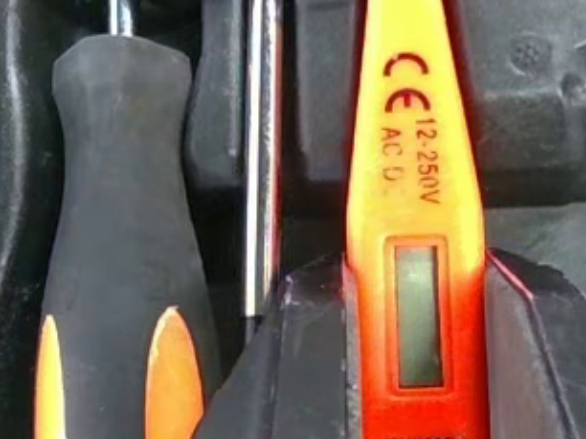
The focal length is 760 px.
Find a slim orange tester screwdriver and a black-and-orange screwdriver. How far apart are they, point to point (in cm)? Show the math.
Slim orange tester screwdriver: pixel (399, 142), depth ≈ 9.4 cm
Black-and-orange screwdriver: pixel (115, 411), depth ≈ 9.1 cm
Offset in the image plane ≈ 4.7 cm
Depth offset = 9.4 - 9.1 = 0.3 cm
Total distance = √(offset in the image plane² + depth offset²) = √(4.7² + 0.3²) = 4.7 cm
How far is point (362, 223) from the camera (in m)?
0.092
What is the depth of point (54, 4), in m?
0.109
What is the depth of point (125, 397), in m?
0.091
